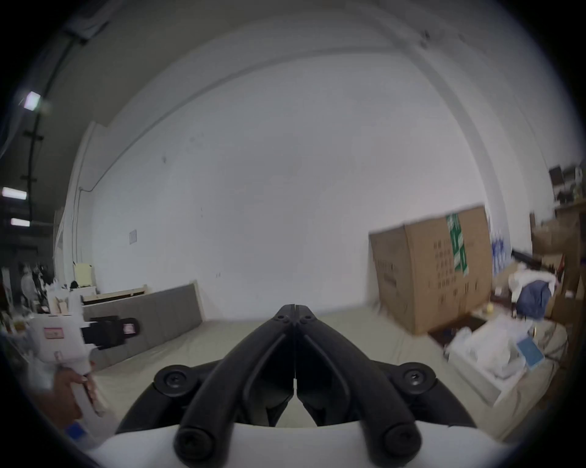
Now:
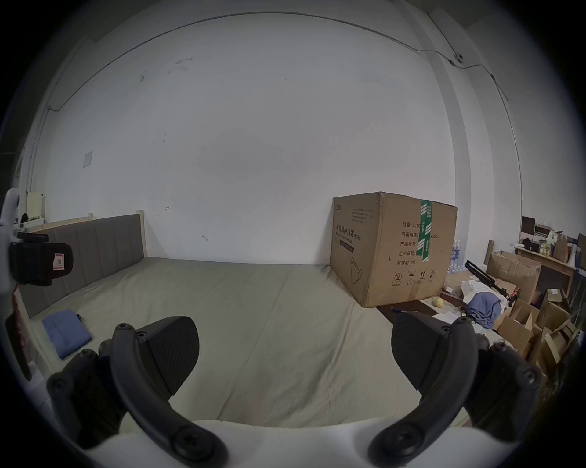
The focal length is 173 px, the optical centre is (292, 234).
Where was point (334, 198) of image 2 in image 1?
[369, 235]
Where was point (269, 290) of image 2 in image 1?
hidden
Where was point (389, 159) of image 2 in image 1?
[409, 178]
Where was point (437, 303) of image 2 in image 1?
[487, 310]
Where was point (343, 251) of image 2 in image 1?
[388, 285]
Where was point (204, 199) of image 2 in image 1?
[250, 263]
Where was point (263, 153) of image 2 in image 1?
[293, 210]
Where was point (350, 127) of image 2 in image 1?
[363, 161]
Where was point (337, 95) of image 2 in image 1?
[341, 135]
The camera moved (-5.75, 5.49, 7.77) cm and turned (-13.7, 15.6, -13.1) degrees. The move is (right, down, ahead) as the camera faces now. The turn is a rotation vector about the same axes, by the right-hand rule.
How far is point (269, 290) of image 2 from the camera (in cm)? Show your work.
Match in image 1: hidden, so can't triangulate
Depth by eye ≈ 80.8 cm
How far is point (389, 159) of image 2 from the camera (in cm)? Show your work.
Match in image 1: (409, 178)
Lens distortion: too large to triangulate
Depth by eye ≈ 117.4 cm
